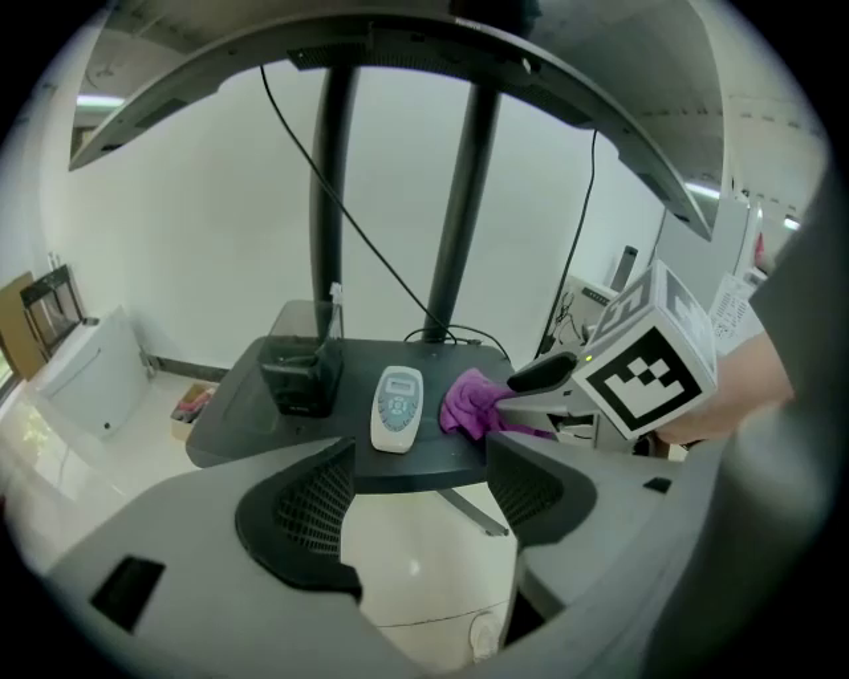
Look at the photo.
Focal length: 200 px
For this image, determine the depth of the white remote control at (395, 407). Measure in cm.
Somewhere near 22.0 cm.
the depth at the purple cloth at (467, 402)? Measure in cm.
Maybe 23.4 cm.
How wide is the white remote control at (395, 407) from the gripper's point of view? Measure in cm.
I'd put it at 5.5 cm.
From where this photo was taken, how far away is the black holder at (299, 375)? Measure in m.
It's roughly 0.181 m from the lens.
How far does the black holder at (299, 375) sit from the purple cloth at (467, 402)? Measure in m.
~0.191 m
